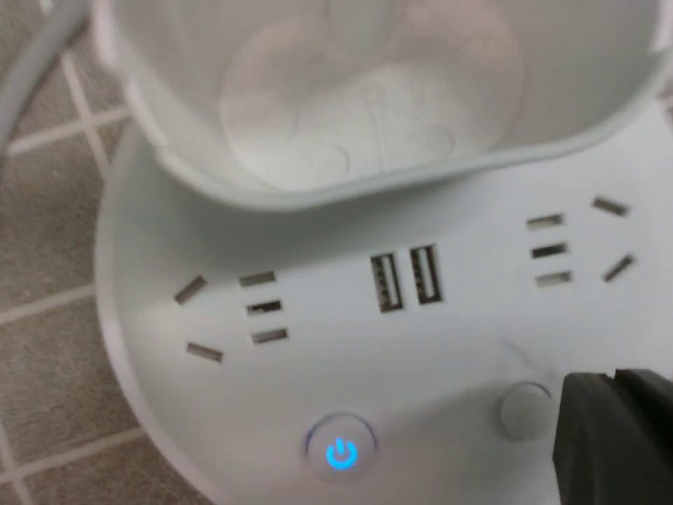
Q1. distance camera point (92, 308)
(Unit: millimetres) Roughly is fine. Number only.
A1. 160

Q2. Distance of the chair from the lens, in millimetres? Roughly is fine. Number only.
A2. No chair in view.

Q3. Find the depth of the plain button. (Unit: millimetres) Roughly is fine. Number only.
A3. 137

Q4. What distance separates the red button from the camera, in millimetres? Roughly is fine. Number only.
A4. Not in the image.

